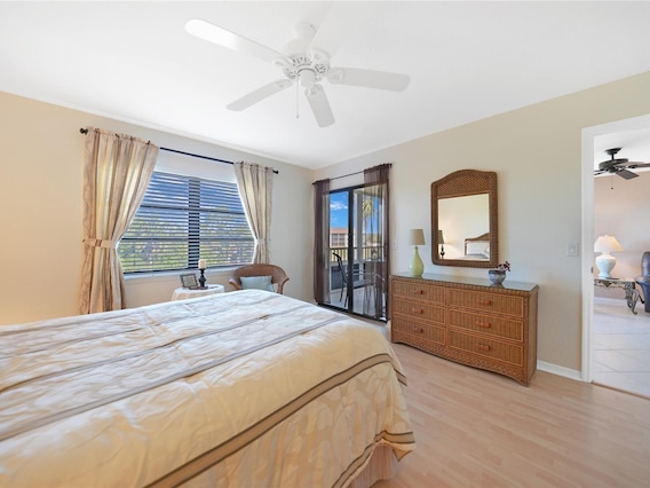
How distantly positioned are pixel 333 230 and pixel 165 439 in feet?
12.4

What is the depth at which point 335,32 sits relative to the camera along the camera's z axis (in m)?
1.46

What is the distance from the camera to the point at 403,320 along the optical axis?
2.92 m

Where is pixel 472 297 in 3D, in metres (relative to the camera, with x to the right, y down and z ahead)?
(1.43, 0.51, 2.37)

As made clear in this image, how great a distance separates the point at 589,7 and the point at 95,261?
4389 millimetres

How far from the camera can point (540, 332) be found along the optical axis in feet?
7.61

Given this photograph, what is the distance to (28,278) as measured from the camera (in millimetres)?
2565

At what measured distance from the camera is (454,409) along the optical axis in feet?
5.99

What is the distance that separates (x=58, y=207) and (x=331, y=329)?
305cm

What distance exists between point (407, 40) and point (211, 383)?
2211 millimetres

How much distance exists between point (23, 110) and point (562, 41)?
4461 mm

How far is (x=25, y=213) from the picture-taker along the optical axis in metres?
2.55

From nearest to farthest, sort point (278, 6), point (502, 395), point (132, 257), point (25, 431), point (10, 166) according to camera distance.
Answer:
point (25, 431)
point (278, 6)
point (502, 395)
point (10, 166)
point (132, 257)

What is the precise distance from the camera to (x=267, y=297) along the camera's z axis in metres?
2.16

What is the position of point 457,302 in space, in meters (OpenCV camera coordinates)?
(1.34, 0.59, 2.47)

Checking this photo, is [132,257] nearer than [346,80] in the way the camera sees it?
No

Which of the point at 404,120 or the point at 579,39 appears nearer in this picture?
the point at 579,39

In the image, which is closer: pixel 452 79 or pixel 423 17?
pixel 423 17

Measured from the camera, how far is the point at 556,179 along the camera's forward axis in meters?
2.24

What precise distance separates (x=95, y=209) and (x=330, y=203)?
2.98m

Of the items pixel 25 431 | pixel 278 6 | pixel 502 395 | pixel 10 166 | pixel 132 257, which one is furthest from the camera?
pixel 132 257

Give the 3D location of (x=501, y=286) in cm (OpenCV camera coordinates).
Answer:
(163, 39, 224)

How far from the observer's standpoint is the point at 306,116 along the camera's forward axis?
2.75 meters
